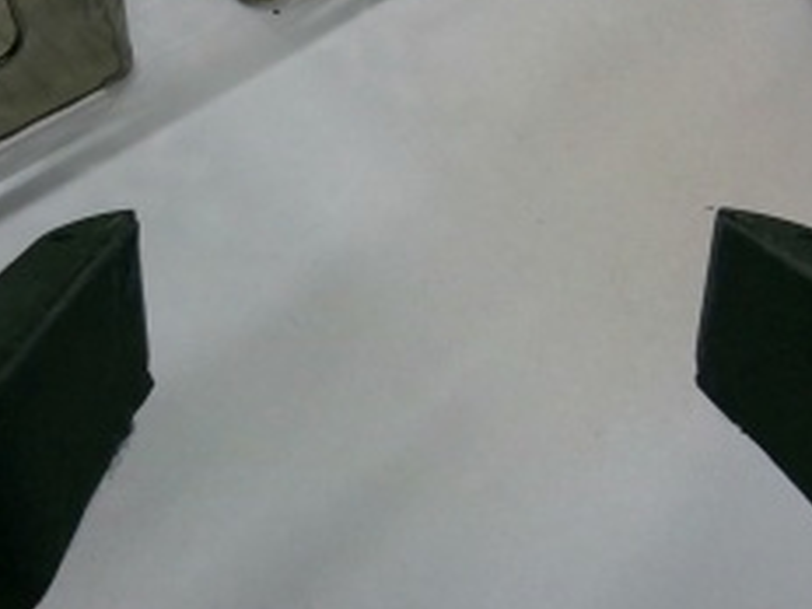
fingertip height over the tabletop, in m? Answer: 0.097
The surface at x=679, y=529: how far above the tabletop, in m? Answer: 0.000
